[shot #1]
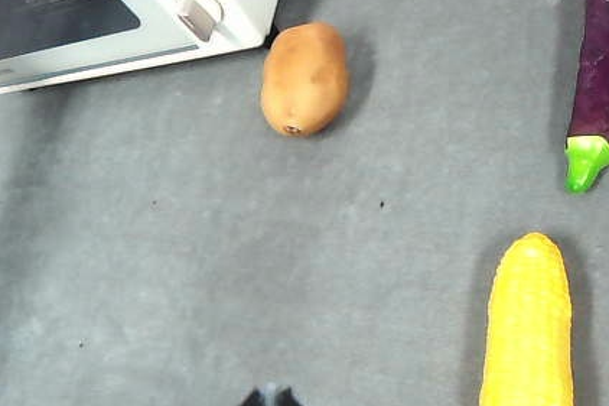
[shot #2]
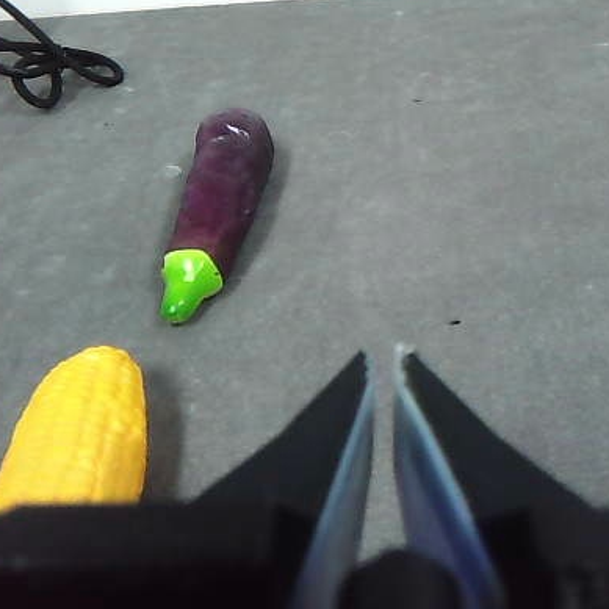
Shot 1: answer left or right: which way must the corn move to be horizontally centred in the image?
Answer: left
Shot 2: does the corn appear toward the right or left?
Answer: left
